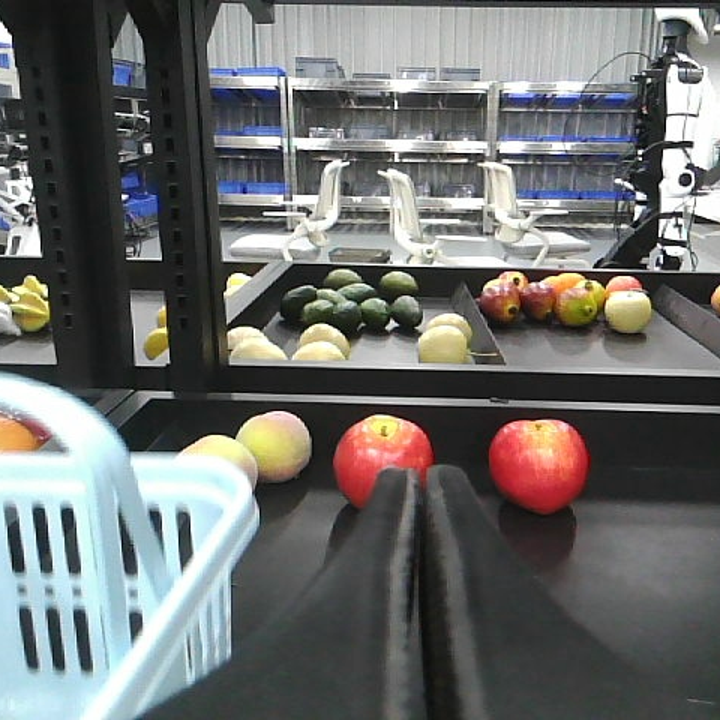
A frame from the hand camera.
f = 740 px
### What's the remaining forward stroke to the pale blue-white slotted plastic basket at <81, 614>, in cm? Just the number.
22.8

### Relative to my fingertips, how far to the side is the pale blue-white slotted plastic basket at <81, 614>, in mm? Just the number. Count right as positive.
-181

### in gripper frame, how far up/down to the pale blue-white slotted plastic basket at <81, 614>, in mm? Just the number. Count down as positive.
218

